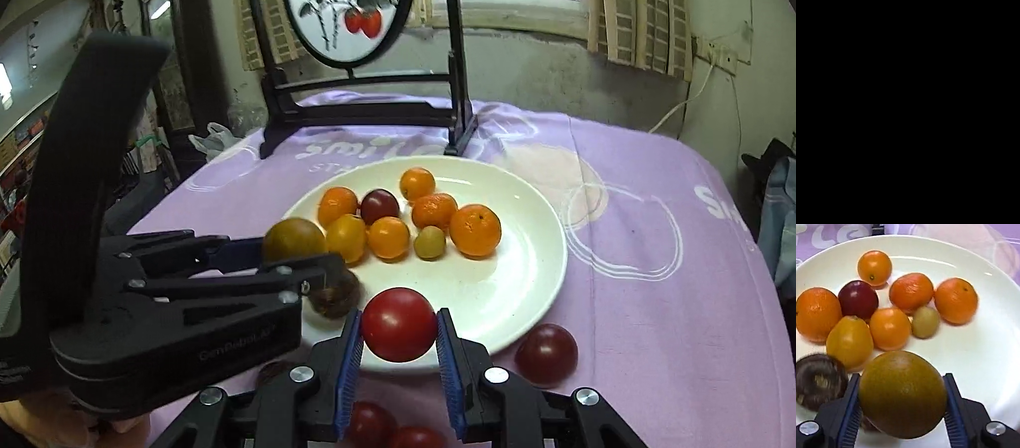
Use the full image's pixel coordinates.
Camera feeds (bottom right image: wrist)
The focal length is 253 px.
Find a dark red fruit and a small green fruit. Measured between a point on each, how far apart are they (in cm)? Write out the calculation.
Dark red fruit: at (858, 299), depth ≈ 21.6 cm
Small green fruit: at (926, 322), depth ≈ 21.9 cm
Offset across the image ≈ 6.2 cm
Depth offset = 21.9 - 21.6 = 0.3 cm
Straight-line distance = √(offset across the image² + depth offset²) = √(6.2² + 0.3²) = 6.2 cm
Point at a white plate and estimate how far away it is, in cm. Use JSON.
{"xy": [1008, 344], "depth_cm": 23.0}
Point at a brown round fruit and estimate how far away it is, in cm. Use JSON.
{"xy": [817, 381], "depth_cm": 16.5}
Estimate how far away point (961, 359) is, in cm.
22.1
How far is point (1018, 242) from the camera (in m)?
0.35
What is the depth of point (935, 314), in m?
0.22
